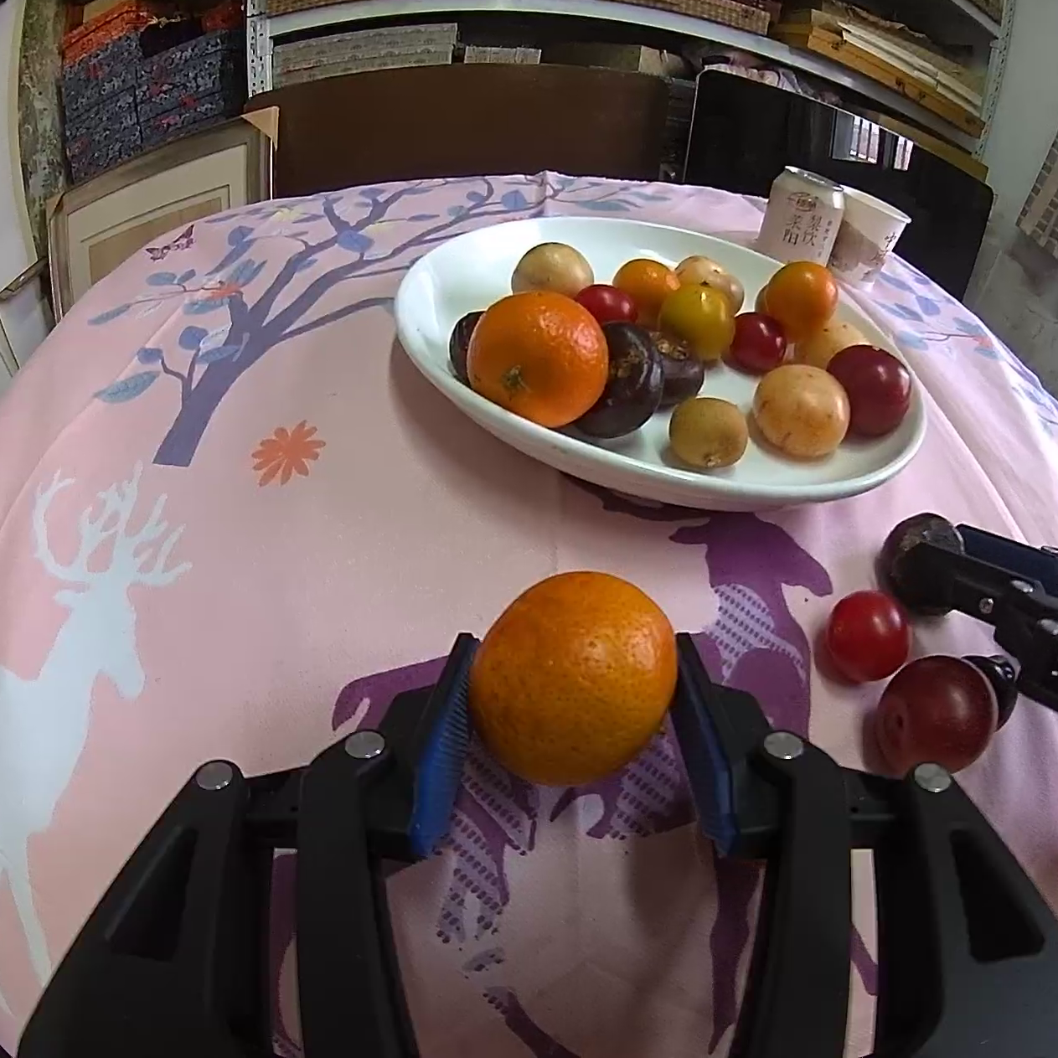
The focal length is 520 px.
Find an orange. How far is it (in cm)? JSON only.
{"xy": [572, 678], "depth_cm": 8.8}
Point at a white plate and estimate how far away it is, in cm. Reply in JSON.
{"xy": [461, 276], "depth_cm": 24.3}
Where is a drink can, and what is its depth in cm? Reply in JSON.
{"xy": [805, 209], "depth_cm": 32.5}
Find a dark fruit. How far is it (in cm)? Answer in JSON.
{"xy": [632, 390], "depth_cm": 16.8}
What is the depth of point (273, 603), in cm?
14.1
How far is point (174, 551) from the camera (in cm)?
14.6
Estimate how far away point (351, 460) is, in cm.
18.0
